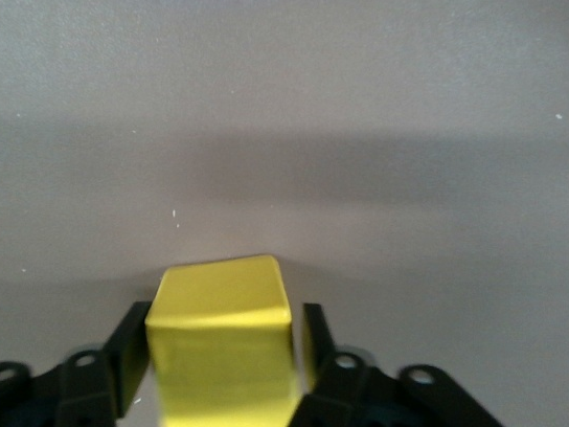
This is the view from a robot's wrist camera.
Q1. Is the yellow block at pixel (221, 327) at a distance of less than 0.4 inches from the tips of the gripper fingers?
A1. No

